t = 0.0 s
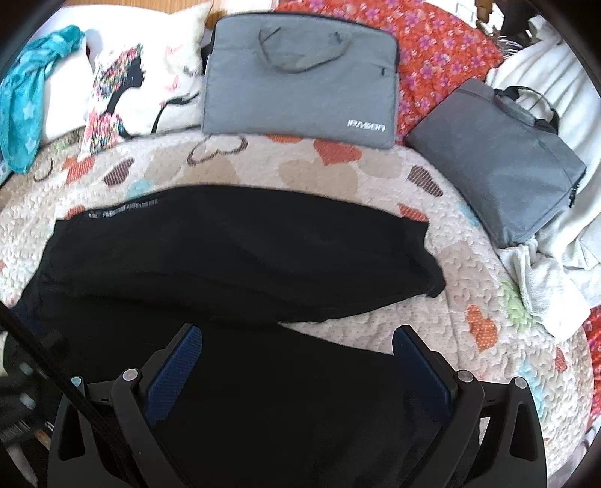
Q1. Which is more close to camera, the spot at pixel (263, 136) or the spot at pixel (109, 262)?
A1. The spot at pixel (109, 262)

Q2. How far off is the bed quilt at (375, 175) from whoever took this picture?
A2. 0.331m

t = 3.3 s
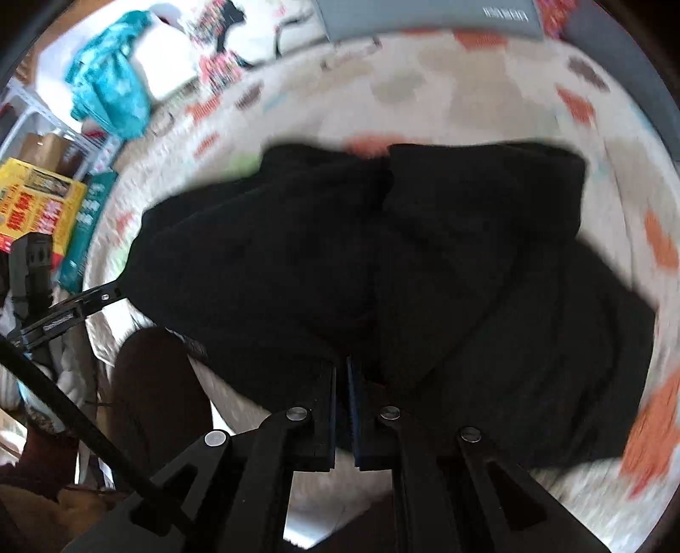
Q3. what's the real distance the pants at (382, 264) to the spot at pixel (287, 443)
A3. 0.113m

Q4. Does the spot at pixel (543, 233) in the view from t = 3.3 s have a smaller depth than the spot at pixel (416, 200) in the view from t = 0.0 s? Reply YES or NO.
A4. YES

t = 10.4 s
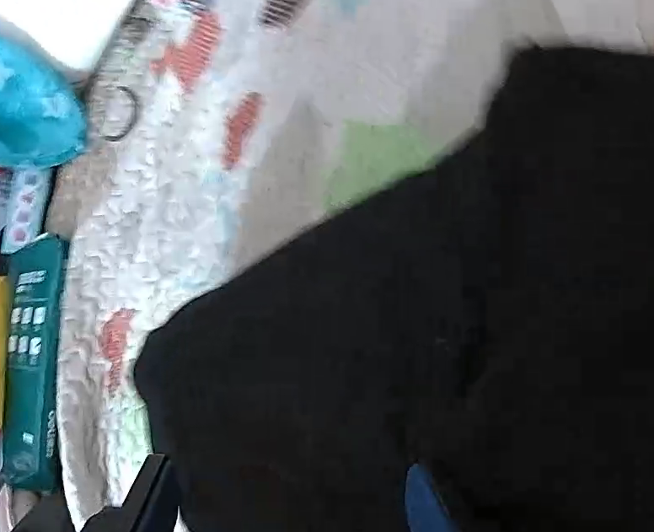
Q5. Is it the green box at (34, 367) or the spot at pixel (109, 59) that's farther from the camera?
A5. The spot at pixel (109, 59)

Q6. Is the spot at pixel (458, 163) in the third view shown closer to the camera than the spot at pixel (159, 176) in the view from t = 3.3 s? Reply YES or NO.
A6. YES

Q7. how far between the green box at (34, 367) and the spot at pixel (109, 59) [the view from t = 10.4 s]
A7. 0.460m

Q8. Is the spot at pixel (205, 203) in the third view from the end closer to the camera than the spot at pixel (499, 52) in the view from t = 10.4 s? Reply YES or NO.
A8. NO

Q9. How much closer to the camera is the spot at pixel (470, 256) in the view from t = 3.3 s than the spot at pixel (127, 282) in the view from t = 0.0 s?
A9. 0.040m

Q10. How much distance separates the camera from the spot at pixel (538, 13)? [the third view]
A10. 0.160m

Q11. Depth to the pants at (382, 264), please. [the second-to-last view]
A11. 0.151m

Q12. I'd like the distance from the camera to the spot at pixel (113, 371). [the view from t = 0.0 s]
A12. 0.133m

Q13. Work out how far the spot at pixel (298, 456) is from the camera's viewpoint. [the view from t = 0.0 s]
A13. 0.116m

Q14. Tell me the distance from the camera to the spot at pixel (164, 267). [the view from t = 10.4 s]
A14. 0.441m

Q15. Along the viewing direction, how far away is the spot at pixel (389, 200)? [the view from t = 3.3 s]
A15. 0.162m

